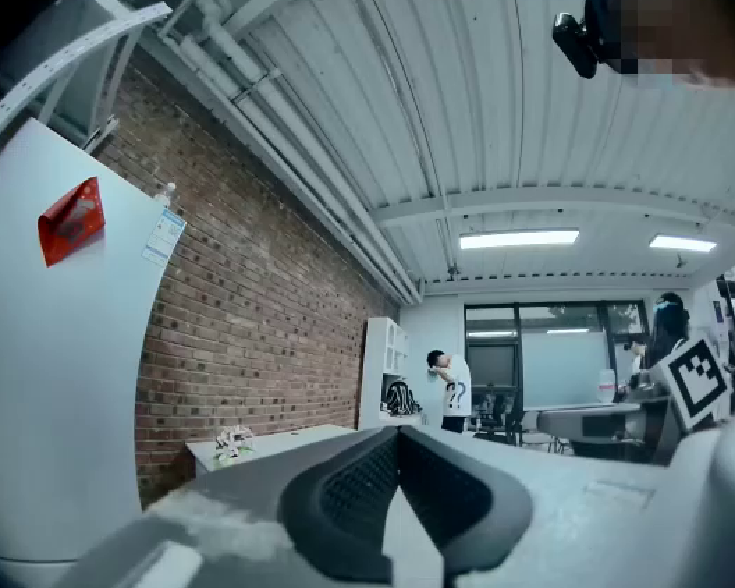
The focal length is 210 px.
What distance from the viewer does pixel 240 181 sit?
1.208m

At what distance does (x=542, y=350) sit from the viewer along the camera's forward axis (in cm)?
255.8

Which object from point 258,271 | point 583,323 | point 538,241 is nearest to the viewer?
point 258,271

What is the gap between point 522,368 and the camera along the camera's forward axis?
101.98 inches

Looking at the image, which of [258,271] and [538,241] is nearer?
[258,271]

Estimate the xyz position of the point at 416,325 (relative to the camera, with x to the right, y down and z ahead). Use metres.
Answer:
(0.828, 0.523, 3.420)

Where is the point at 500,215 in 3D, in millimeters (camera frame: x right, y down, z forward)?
(1362, -857, 1901)

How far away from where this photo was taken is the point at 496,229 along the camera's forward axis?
6.847 feet

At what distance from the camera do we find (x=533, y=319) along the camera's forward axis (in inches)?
110.12

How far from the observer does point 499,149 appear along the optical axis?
1.324 meters

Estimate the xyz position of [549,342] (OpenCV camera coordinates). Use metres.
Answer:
(2.856, 0.703, 2.556)

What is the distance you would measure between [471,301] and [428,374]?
1.441 metres

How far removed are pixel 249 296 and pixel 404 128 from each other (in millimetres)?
1605

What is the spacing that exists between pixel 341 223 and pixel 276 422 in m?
1.744

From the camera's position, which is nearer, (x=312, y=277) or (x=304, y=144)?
(x=304, y=144)

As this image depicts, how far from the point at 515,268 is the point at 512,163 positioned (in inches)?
71.34

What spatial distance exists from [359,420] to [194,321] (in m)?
1.824

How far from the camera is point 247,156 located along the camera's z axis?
49.02 inches

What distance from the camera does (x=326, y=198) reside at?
5.336 feet

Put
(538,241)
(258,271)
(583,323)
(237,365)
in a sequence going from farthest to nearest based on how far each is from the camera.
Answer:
1. (583,323)
2. (538,241)
3. (258,271)
4. (237,365)

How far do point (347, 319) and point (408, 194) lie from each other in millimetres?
1416

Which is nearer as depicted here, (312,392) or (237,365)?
(237,365)

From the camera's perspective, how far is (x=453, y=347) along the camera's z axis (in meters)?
3.028
